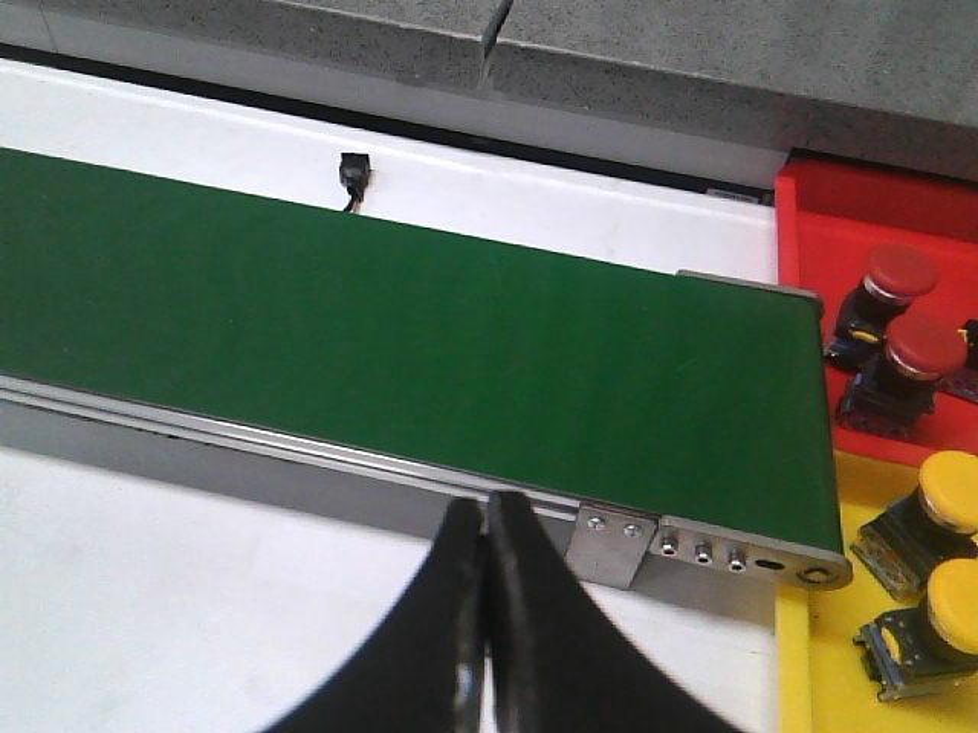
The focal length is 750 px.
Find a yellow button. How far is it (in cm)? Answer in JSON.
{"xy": [952, 587], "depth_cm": 29.6}
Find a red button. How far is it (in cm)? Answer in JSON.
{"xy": [897, 268], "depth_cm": 41.2}
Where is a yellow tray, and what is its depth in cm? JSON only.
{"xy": [827, 687], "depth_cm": 34.4}
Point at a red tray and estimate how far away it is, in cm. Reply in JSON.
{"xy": [841, 209], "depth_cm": 55.3}
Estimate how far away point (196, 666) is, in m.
0.34
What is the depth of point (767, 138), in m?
0.52
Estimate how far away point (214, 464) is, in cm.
36.4
